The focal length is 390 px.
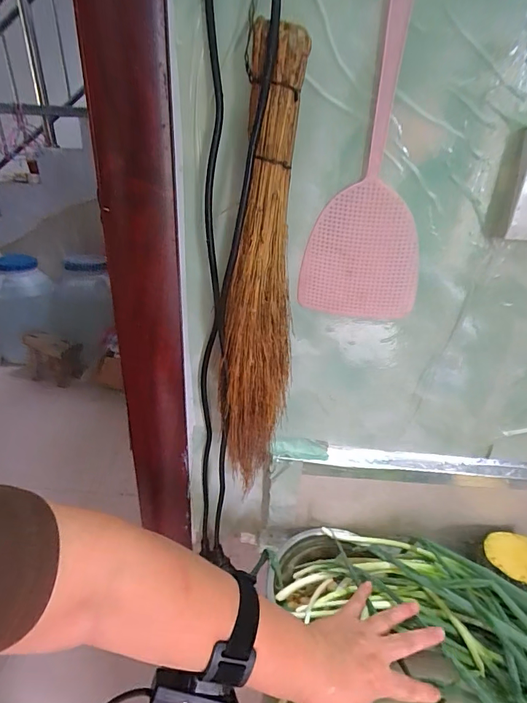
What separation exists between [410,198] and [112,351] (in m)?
2.055

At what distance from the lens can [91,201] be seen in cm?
232.8

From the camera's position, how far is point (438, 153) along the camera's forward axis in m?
0.346

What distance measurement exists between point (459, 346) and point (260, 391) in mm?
218

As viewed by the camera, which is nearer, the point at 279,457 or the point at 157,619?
the point at 157,619

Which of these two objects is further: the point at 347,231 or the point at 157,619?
the point at 347,231

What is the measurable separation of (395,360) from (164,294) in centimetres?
26.4

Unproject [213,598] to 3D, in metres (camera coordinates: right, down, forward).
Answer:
(-0.038, 0.187, 0.298)

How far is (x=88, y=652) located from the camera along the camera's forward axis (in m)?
1.076

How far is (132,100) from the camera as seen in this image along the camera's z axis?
0.337 m

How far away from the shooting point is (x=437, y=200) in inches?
14.44

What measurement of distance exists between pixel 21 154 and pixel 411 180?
2.349 metres

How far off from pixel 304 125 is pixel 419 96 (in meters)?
0.096

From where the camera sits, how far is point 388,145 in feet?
1.086

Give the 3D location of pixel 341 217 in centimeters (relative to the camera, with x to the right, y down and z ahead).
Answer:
(7.3, -12.5, 36.9)

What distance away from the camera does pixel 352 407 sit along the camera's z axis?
466mm

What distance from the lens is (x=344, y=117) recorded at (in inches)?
13.46

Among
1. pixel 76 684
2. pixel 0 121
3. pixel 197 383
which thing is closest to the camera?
pixel 197 383

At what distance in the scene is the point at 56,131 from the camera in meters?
2.207

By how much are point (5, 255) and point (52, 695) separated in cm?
228.5

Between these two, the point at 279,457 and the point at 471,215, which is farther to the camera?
the point at 279,457

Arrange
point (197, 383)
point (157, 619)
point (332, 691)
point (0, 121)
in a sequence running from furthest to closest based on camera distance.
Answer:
point (0, 121), point (197, 383), point (332, 691), point (157, 619)

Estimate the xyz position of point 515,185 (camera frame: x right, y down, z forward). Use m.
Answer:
(0.213, -0.140, 0.333)
